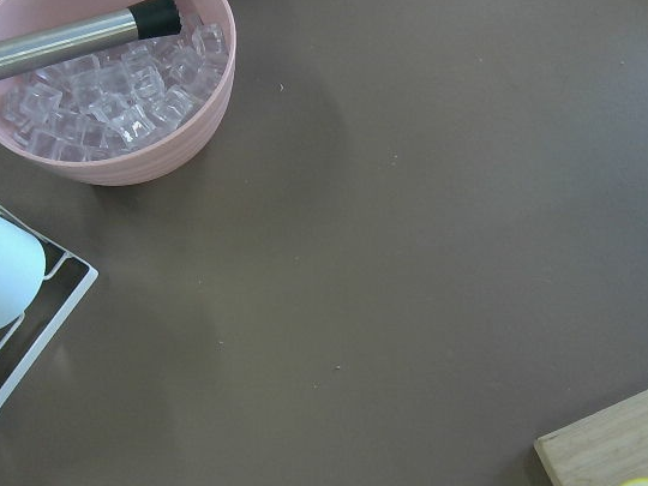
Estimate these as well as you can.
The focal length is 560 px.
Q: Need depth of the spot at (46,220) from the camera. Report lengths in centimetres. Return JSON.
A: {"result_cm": 46}
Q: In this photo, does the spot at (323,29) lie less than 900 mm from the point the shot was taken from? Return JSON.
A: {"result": true}
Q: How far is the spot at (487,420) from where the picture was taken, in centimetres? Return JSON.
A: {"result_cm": 40}
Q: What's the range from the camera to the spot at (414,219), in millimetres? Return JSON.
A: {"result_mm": 455}
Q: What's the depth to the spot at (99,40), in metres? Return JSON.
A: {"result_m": 0.42}
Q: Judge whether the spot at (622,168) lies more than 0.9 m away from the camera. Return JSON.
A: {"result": false}
